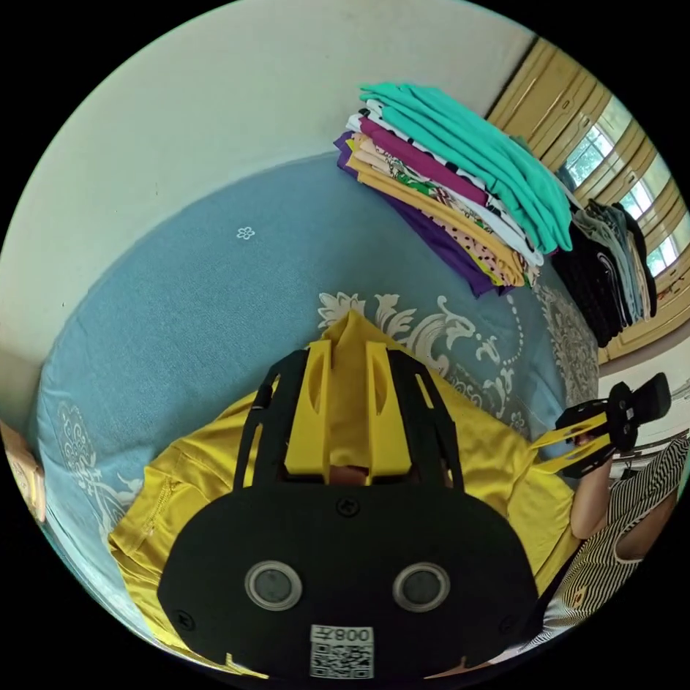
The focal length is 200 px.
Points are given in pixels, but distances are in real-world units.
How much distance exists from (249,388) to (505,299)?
1.556 feet

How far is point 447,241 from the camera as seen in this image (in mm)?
308

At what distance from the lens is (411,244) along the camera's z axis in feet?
1.051

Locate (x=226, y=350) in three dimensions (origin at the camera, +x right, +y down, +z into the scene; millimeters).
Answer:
(-133, 5, 208)

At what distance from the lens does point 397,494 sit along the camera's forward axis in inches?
1.88

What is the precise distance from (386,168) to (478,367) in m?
0.357

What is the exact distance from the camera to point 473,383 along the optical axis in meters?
0.265

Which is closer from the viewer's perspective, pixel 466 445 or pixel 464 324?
pixel 466 445

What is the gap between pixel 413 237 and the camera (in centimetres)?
32.8

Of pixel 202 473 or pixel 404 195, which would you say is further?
pixel 404 195

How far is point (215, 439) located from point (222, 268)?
206mm

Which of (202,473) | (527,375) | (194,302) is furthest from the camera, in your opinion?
(527,375)

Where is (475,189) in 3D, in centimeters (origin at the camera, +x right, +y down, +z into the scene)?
(19.3, -23.4, 21.6)

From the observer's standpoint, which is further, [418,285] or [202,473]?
[418,285]

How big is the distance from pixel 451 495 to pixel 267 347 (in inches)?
8.42

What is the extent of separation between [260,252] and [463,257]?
1.074ft

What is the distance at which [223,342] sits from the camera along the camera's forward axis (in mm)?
209

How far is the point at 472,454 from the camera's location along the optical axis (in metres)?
0.210

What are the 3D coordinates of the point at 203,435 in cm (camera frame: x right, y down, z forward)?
(-13.8, 8.6, 16.0)

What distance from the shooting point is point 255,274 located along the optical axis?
0.240 meters

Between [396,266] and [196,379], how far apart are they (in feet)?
1.005

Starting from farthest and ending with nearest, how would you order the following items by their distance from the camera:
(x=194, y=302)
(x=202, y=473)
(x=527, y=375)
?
(x=527, y=375) → (x=194, y=302) → (x=202, y=473)

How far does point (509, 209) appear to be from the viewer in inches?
7.37
